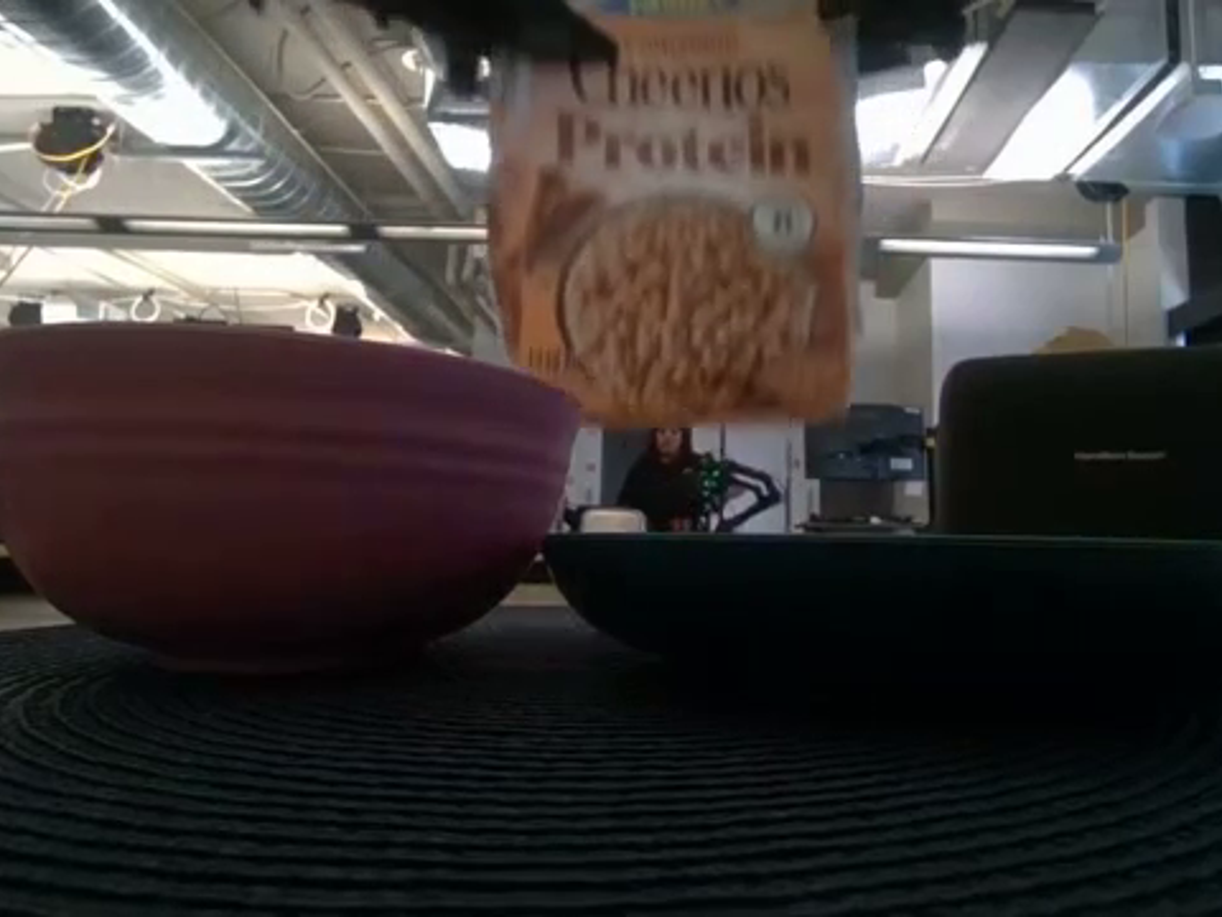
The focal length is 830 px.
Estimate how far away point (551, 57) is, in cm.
53.5
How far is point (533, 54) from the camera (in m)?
0.520
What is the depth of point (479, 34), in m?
0.523
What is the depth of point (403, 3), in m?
0.483
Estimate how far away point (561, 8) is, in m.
0.518
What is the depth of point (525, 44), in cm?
50.3
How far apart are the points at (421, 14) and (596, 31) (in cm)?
10.8
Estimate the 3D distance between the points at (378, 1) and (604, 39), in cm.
13.7
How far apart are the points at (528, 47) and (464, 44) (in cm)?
8.6
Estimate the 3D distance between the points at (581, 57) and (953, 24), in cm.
25.7
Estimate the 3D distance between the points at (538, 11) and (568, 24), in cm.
2.0
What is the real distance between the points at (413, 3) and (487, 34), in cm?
5.3
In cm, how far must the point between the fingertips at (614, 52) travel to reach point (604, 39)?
1.2
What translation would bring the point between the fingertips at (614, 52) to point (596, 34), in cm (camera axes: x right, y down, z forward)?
-1.0, -0.5, -1.4
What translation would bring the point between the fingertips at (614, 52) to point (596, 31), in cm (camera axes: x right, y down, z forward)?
-1.0, -0.6, -1.4
